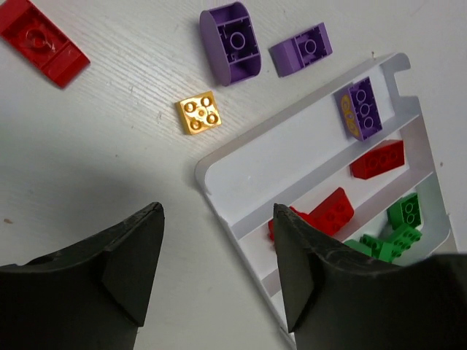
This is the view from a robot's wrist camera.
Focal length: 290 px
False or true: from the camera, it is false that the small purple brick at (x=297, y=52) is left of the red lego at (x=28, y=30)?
True

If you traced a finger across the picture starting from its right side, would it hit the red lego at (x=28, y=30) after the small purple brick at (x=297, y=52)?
Yes

